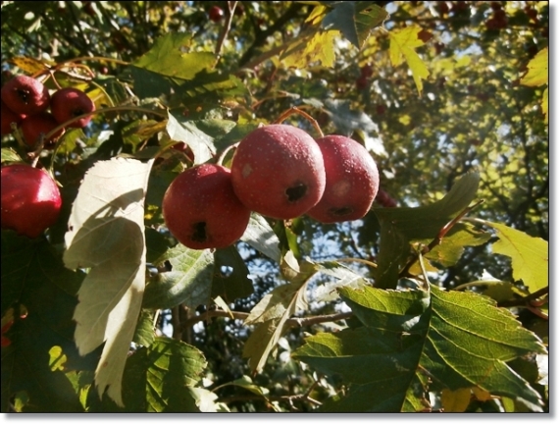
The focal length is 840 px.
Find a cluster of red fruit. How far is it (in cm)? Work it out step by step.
Location: (272, 185)
Endpoints: (164, 211), (374, 162)
Apparent span = √((374 − 164)² + (211 − 162)²) = 216 px
Actual span ≈ 4.3 cm
Depth = focal length × actual span ÷ apparent span = 840 × 4.3 ÷ 216 = 16.7 cm
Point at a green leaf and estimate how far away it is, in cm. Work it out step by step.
Location: (421, 348)
Endpoints: (293, 354), (542, 346)
Apparent span = √((542 − 293)² + (354 − 346)²) = 249 px
Actual span ≈ 5.4 cm
Depth = focal length × actual span ÷ apparent span = 840 × 5.4 ÷ 249 = 18.2 cm
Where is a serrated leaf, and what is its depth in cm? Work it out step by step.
Location: (109, 262)
Endpoints: (101, 394), (115, 158)
Apparent span = √((115 − 101)² + (394 − 158)²) = 236 px
Actual span ≈ 4.5 cm
Depth = focal length × actual span ÷ apparent span = 840 × 4.5 ÷ 236 = 16.0 cm
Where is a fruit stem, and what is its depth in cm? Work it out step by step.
Location: (303, 115)
Endpoints: (282, 113), (324, 134)
Apparent span = √((324 − 282)² + (134 − 113)²) = 47 px
Actual span ≈ 1.1 cm
Depth = focal length × actual span ÷ apparent span = 840 × 1.1 ÷ 47 = 19.7 cm
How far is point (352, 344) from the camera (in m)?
0.186
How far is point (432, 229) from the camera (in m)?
0.208
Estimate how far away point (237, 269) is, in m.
0.210
